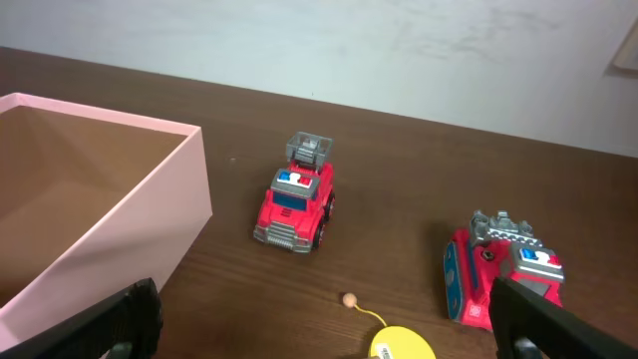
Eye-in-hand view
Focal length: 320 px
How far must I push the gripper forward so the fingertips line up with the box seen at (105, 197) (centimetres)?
Approx. 22.8 cm.

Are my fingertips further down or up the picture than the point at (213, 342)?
Up.

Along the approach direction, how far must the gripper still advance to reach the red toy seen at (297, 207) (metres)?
Approx. 0.183 m.

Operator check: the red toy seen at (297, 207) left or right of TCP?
Left.

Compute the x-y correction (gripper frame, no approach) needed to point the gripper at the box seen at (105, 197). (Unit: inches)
Left by 8.9 in; down by 3.5 in.

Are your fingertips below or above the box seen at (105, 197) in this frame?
Below.

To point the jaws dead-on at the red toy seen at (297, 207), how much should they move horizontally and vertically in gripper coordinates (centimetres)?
Left by 1.8 cm; down by 7.5 cm.

